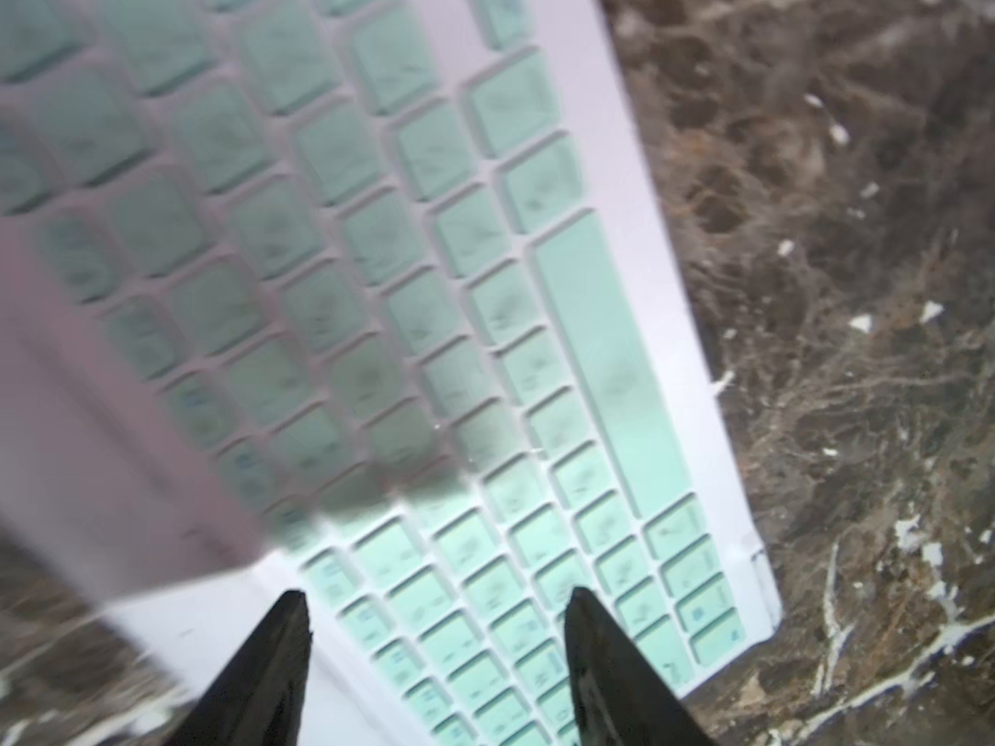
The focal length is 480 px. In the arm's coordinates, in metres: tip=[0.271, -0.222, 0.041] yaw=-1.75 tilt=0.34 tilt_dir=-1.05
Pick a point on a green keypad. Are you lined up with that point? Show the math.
Green keypad: at (271, 220)
Spot straight below the gripper: (404, 524)
Error right in the image ≈ -0.026 m
Error up in the image ≈ 0.072 m
Image right, in the arm's axes = (cos(yaw), sin(yaw)) = (cos(-1.75), sin(-1.75)) = (-0.178, -0.984)
Image up, in the arm's axes = (-sin(yaw), cos(yaw)) = (0.984, -0.178)
Move = error right × image right + error up × image up = -0.026 × (-0.178, -0.984) + 0.072 × (0.984, -0.178) = (0.075, 0.013) m
New position = tip + move = (0.271, -0.222) + (0.075, 0.013) = (0.346, -0.209) m
Distance to move = √(0.075² + 0.013²) = 0.076 m
Lined up (within 0.02 m)? 0.076 ≥ 0.02, so no
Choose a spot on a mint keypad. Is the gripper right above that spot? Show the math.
Mint keypad: at (149, 213)
Spot straight below the gripper: (404, 524)
Error right in the image ≈ -0.049 m
Error up in the image ≈ 0.073 m
Image right, in the arm's axes = (cos(yaw), sin(yaw)) = (cos(-1.75), sin(-1.75)) = (-0.178, -0.984)
Image up, in the arm's axes = (-sin(yaw), cos(yaw)) = (0.984, -0.178)
Move = error right × image right + error up × image up = -0.049 × (-0.178, -0.984) + 0.073 × (0.984, -0.178) = (0.081, 0.035) m
New position = tip + move = (0.271, -0.222) + (0.081, 0.035) = (0.352, -0.187) m
Distance to move = √(0.081² + 0.035²) = 0.088 m
Lined up (within 0.02 m)? 0.088 ≥ 0.02, so no
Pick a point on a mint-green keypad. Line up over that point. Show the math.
Mint-green keypad: at (291, 72)
Spot straight below the gripper: (404, 524)
Error right in the image ≈ -0.021 m
Error up in the image ≈ 0.098 m
Image right, in the arm's axes = (cos(yaw), sin(yaw)) = (cos(-1.75), sin(-1.75)) = (-0.178, -0.984)
Image up, in the arm's axes = (-sin(yaw), cos(yaw)) = (0.984, -0.178)
Move = error right × image right + error up × image up = -0.021 × (-0.178, -0.984) + 0.098 × (0.984, -0.178) = (0.100, 0.003) m
New position = tip + move = (0.271, -0.222) + (0.100, 0.003) = (0.371, -0.219) m
Distance to move = √(0.100² + 0.003²) = 0.100 m
Lined up before moving (within 0.02 m)? 0.100 ≥ 0.02, so no
